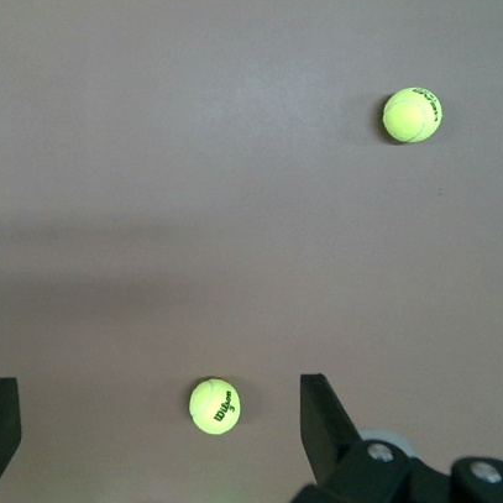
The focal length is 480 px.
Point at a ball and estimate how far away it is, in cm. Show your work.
Position in the image: (413, 110)
Opposite edges: (412, 88), (412, 142)
Apparent size = 142 - 88 = 54 px
Actual size ~ 6.5 cm
Distance = focal length * actual size / apparent size = 480 * 6.5 / 54 = 57.8 cm
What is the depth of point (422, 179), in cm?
63.1
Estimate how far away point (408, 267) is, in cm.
64.6
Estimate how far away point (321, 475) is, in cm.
9.0
